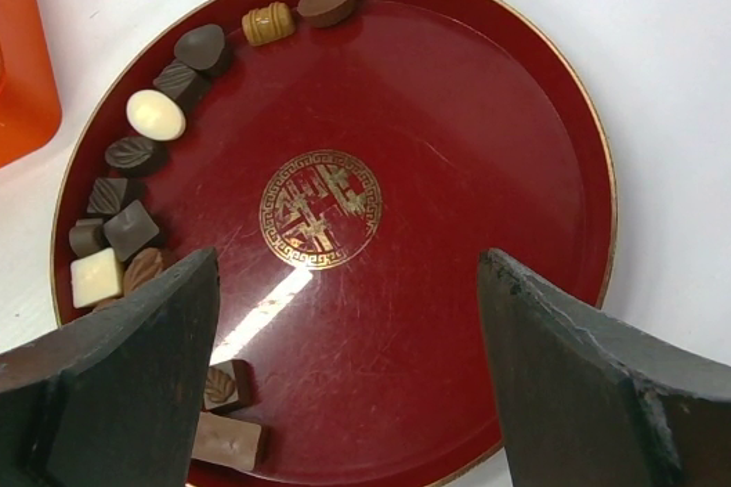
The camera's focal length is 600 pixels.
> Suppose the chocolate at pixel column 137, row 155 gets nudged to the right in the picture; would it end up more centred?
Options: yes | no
yes
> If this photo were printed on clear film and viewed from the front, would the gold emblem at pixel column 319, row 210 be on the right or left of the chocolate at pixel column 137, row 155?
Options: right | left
right
